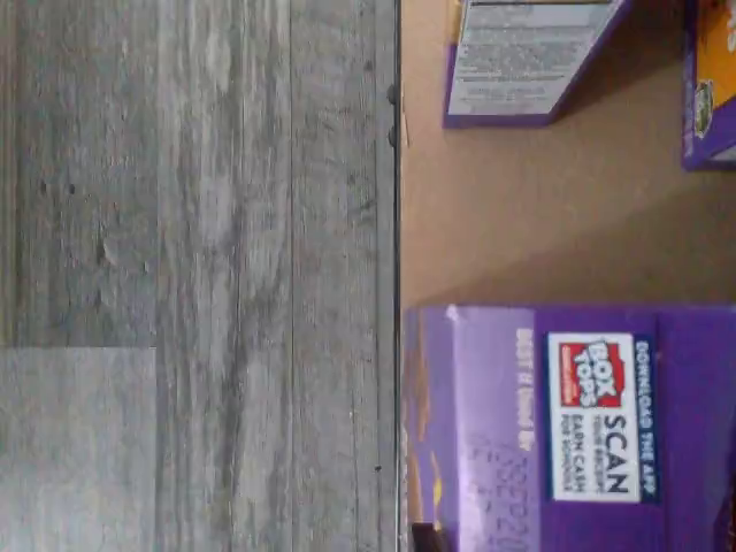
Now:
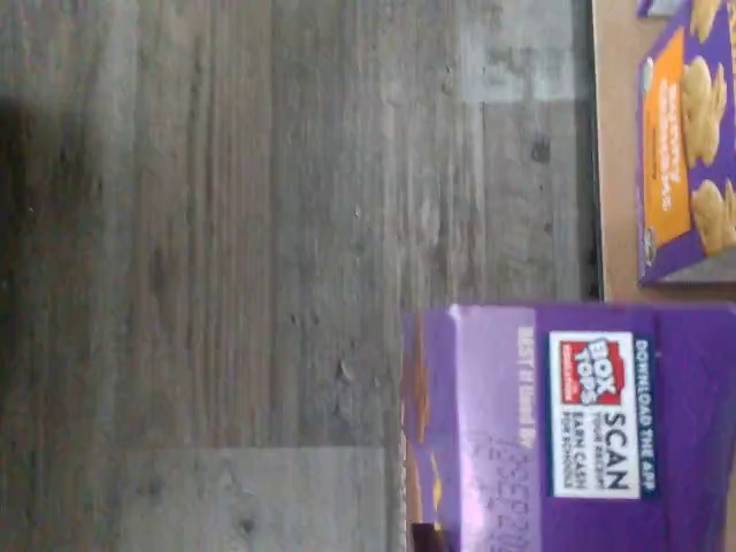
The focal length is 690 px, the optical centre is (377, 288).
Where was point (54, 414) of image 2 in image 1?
out of view
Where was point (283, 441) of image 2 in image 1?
[32, 338]
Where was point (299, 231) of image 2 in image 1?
[51, 73]
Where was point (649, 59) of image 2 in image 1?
out of view
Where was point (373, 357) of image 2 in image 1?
[143, 235]
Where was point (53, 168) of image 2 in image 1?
out of view
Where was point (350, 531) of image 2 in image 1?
[113, 448]
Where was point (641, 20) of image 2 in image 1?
out of view
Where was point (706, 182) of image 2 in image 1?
out of view
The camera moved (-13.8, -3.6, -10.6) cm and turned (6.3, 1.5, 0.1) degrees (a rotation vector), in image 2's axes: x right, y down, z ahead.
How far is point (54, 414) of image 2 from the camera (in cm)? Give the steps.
In image 1: out of view, so can't triangulate
Estimated depth ≈ 49.8 cm
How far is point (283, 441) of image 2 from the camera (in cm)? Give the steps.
In image 1: (32, 338)
Lens distortion: small
Without the rotation = (32, 338) rotated by (-6.3, -1.5, -0.1) degrees = (4, 417)
Shift in x = 4 − 283 = -279 px
Pixels from centre = 4 − 377 = -373 px
Depth = (focal length × move right − pixels from centre × move ahead) ÷ shift = (690 × (-13.8) − (-373) × (-10.6)) ÷ (-279) = (-9522 − 3953.8) ÷ (-279) = -13475.8 ÷ (-279) = 48.3 cm
